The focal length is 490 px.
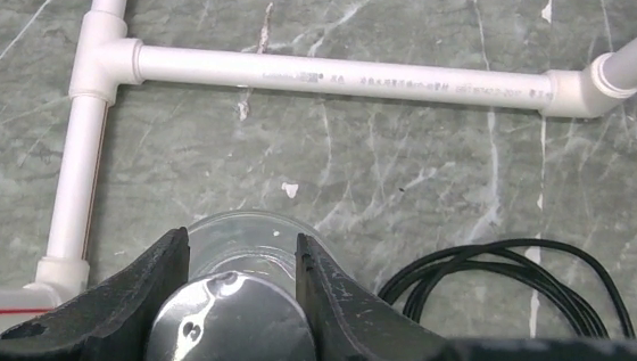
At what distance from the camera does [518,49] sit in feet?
1.33

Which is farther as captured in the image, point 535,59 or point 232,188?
point 535,59

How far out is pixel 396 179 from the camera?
0.37 meters

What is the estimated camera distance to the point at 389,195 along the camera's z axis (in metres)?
0.37

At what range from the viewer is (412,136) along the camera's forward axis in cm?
38.0

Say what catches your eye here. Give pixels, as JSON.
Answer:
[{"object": "clear bottle", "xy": [231, 360]}]

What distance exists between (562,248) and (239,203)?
0.22m

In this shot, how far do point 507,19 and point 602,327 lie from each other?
0.24m

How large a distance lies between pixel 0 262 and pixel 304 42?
284 mm

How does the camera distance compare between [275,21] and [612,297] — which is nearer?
[612,297]

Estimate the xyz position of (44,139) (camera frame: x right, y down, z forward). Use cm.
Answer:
(-21.1, -3.2, 35.8)

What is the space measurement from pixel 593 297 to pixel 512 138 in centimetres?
12.4

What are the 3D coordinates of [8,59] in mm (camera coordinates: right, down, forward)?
(-252, -98, 373)

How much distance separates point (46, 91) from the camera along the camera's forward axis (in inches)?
14.51

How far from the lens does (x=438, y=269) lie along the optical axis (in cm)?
34.7

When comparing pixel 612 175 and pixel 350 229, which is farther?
pixel 612 175

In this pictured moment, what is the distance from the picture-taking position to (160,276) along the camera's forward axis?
10.4cm

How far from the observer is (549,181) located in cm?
37.8
